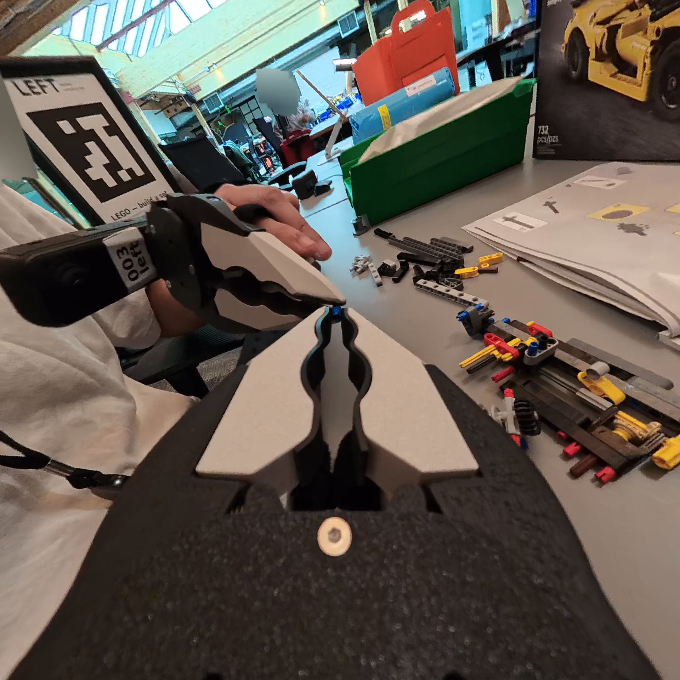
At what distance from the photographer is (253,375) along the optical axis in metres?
0.091

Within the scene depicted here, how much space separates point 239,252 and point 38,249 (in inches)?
3.91

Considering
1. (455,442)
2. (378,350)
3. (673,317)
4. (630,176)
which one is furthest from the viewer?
(630,176)

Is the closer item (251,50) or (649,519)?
(649,519)

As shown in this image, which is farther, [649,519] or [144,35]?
[144,35]

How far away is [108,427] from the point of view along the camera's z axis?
0.250 m

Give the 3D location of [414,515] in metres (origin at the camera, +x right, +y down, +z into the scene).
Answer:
(0.014, 0.032, 0.052)

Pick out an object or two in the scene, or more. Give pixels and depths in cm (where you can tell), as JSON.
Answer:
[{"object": "green bin", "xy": [441, 165], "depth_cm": 45.2}, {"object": "small blue pin", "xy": [335, 312]}, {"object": "grey table", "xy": [404, 331], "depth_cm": 28.2}, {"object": "open instruction booklet", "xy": [588, 250], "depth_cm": 24.6}]

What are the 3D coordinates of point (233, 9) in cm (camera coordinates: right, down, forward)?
(-172.0, -531.9, 459.5)

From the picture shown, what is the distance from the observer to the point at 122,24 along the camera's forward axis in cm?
431.7

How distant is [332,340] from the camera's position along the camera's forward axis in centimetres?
31.5

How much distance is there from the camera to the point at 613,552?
0.411 feet

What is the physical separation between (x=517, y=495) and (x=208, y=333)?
0.507 meters

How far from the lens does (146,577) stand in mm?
45

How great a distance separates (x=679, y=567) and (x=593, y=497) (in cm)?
3.2

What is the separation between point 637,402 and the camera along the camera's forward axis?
0.520 feet

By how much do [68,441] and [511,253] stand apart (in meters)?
0.442

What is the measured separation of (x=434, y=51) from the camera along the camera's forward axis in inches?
42.17
